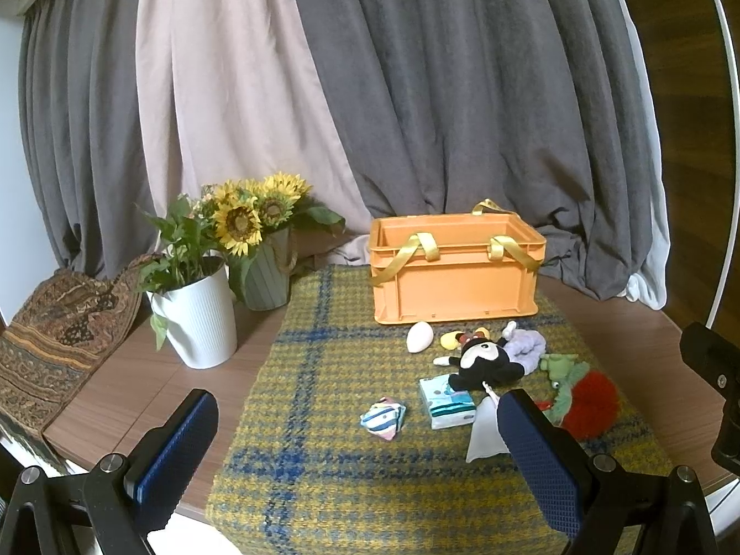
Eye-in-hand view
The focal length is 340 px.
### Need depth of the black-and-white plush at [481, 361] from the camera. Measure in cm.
36.9 centimeters

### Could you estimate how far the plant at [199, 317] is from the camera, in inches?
18.8 inches

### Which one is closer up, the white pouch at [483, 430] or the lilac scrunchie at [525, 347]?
The white pouch

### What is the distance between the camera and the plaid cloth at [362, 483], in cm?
30.9 centimeters

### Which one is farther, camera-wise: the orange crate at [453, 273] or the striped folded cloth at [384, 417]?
The orange crate

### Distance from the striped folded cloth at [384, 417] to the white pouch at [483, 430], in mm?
112 millimeters

